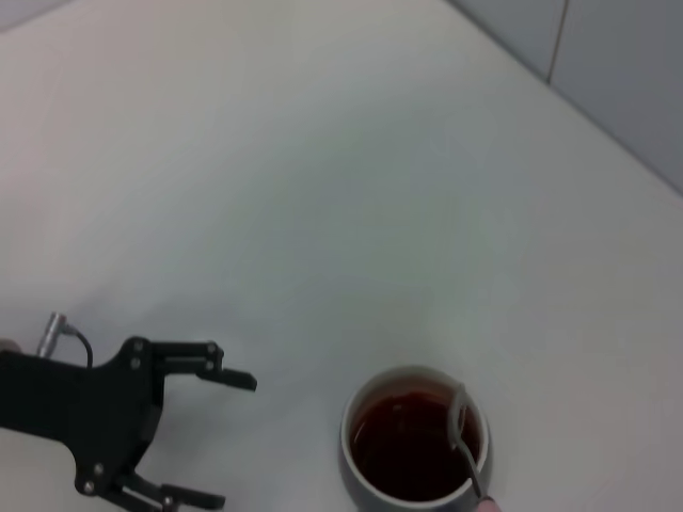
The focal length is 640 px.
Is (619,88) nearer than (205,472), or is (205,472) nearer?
(205,472)

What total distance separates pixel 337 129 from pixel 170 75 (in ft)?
0.597

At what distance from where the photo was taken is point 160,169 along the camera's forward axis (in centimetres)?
56.9

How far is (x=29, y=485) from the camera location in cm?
43.9

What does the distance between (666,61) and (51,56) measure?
0.562m

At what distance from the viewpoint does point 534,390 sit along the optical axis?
1.446ft

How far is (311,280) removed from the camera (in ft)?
1.637

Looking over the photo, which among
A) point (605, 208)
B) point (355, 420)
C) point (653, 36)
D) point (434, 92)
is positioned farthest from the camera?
point (434, 92)

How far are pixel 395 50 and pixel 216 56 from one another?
6.89 inches

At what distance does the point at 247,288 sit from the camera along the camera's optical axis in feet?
1.641

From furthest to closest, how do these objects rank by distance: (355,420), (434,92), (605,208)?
(434,92)
(605,208)
(355,420)

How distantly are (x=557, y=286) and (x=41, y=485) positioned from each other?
0.386 meters

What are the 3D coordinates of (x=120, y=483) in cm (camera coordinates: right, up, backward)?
(-12.4, -12.2, -35.3)

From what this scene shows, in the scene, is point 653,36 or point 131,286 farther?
point 131,286

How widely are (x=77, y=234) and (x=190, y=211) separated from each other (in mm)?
95

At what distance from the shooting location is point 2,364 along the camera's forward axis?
366 millimetres

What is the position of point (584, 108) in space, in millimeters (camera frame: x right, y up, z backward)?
(201, 128, -558)

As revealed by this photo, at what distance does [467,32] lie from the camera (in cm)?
62.1

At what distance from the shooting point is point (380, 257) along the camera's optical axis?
0.504 m

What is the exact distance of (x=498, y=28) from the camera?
60.5 cm

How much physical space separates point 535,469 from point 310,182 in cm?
28.3

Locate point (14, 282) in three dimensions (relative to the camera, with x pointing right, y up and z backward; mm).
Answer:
(-268, -20, -523)

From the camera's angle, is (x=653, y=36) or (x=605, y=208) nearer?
(x=653, y=36)
